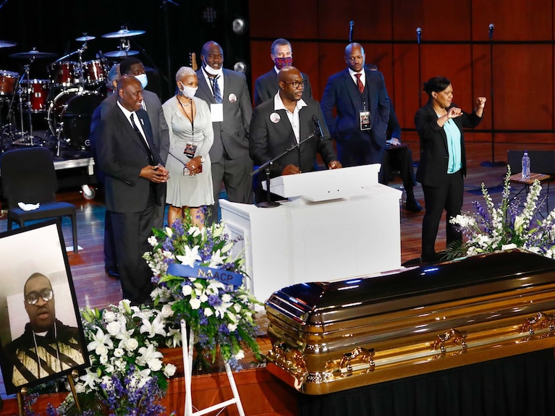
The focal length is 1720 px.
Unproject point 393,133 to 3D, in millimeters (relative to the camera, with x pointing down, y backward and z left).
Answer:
(-773, -17826, -1201)

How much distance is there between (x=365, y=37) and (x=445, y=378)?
18079 millimetres

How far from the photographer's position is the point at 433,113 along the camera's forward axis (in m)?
11.8

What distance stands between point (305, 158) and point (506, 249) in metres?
2.90

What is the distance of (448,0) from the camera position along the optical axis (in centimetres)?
2406

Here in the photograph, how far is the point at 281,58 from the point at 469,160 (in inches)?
330

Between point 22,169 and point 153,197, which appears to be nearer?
point 153,197

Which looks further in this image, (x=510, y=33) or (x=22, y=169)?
(x=510, y=33)

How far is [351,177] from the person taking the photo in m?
9.83

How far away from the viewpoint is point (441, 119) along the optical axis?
11.6 meters

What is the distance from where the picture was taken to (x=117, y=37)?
77.7 feet

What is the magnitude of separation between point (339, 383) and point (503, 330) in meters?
0.94

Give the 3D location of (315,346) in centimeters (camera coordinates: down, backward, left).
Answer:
(56, -688, -15)

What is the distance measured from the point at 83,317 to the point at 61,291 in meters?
0.90

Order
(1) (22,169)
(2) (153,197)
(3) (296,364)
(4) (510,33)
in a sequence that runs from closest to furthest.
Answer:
(3) (296,364)
(2) (153,197)
(1) (22,169)
(4) (510,33)

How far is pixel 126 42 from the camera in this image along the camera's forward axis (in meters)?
22.3

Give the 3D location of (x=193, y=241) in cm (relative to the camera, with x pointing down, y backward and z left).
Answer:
(14, -718, 35)

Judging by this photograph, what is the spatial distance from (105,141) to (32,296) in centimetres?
373

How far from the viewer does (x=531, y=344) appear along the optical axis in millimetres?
7518

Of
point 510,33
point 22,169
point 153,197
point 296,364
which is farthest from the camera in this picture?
point 510,33

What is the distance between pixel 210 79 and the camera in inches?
519

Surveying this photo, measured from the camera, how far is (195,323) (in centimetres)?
701
